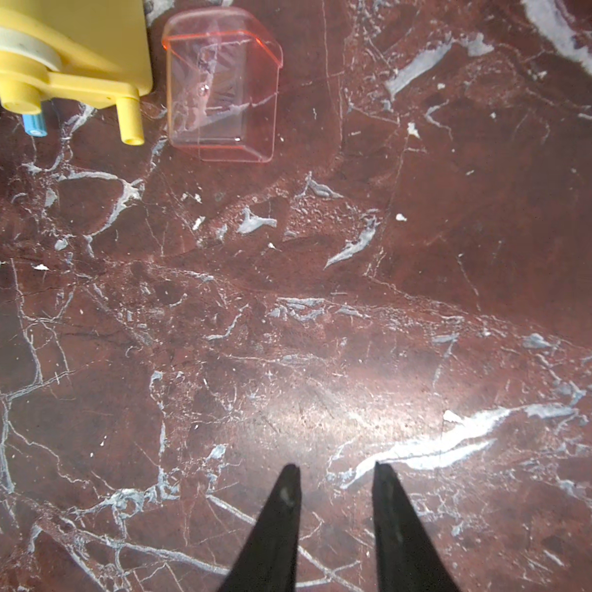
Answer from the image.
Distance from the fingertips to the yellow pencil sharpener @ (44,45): 21 cm.
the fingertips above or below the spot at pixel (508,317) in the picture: Below.
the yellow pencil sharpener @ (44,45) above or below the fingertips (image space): Above.
